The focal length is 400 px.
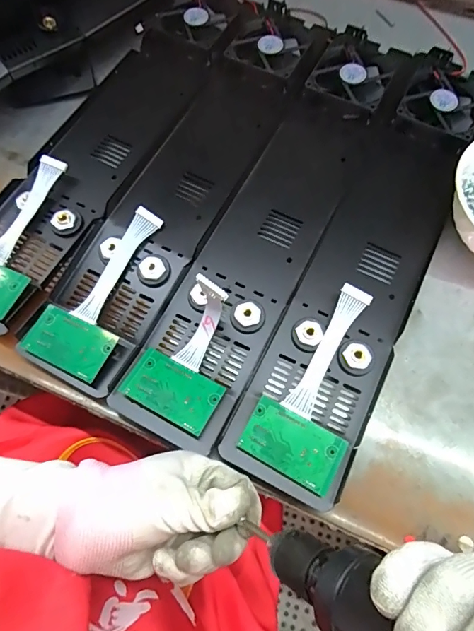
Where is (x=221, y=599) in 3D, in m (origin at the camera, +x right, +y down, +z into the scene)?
(-0.014, 0.267, 0.376)

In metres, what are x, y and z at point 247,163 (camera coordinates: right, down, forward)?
(0.011, -0.157, 0.413)

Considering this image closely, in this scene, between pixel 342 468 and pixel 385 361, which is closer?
pixel 342 468

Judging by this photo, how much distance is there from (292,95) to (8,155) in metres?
0.32

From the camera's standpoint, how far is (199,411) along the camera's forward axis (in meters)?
0.31

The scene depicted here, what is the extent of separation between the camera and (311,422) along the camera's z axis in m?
0.31

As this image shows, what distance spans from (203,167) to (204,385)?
22.6 cm

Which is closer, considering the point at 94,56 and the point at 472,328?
the point at 472,328

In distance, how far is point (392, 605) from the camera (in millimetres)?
134

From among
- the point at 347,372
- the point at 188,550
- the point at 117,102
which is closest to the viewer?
the point at 188,550

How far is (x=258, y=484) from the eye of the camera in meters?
0.31

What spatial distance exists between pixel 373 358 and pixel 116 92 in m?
0.40

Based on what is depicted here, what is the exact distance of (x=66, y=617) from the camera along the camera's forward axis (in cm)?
22.3

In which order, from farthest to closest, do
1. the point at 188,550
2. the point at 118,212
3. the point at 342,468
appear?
the point at 118,212, the point at 342,468, the point at 188,550

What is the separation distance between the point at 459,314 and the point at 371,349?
9.8 cm

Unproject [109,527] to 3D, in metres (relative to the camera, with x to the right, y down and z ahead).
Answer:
(-0.076, 0.127, 0.239)

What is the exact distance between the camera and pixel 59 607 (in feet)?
0.73

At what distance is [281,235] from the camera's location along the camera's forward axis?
1.255ft

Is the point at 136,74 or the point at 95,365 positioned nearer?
the point at 95,365

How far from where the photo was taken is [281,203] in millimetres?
398

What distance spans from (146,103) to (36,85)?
0.13 metres

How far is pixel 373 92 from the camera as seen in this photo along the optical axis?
17.01 inches

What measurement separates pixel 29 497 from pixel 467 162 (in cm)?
43.7
